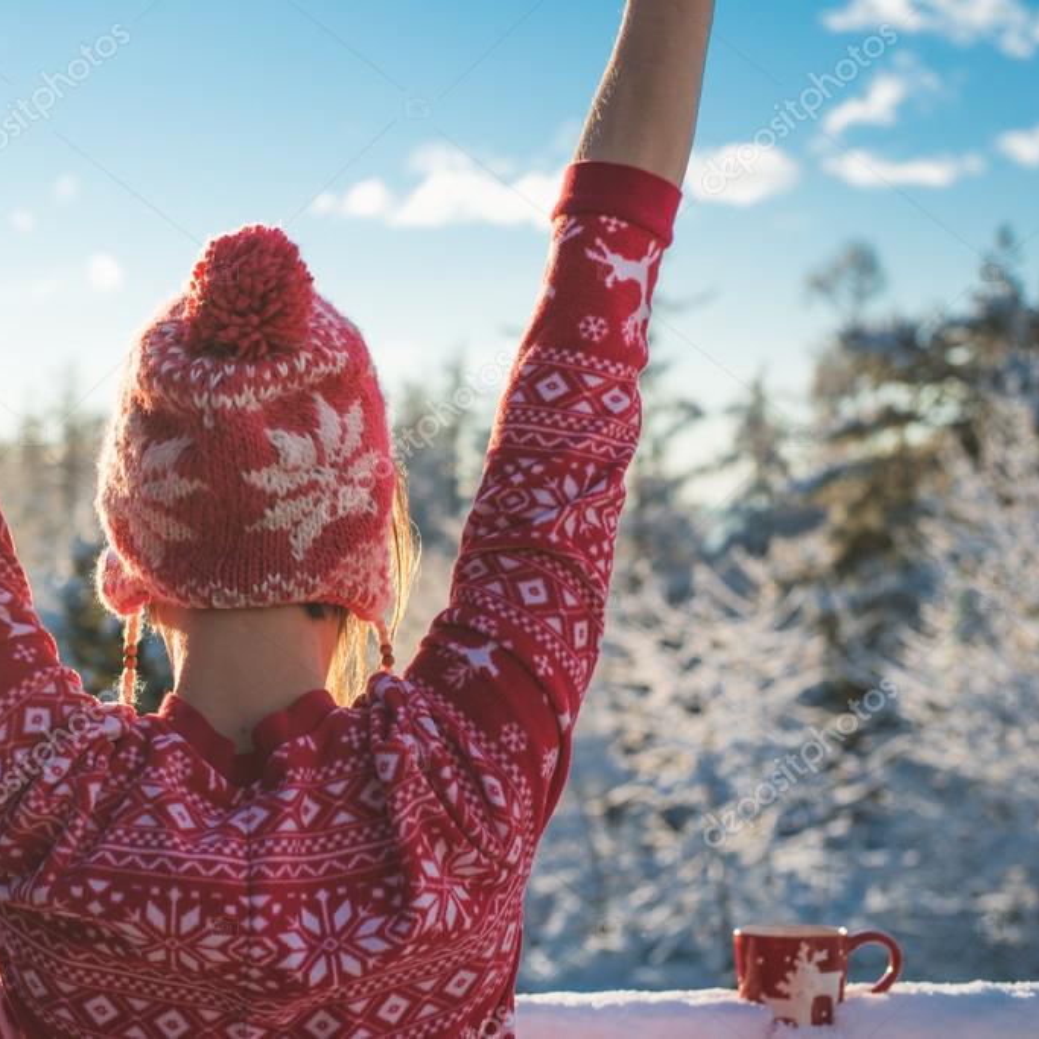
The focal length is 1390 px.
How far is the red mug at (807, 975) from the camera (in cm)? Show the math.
Opposite edges: (734, 969), (902, 969)
Actual size ≈ 20.4 cm
Size in pixels = 902 - 734 = 168 px
Distance = focal length * actual size / size in pixels = 1390 * 20.4 / 168 = 168.8 cm
